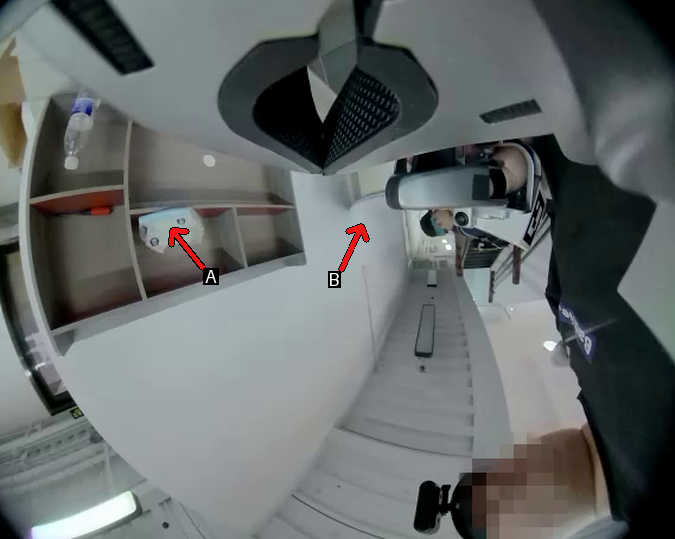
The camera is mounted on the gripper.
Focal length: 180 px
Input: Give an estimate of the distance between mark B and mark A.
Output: 155.5 centimeters.
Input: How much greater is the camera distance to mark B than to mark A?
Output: 137.7 centimeters.
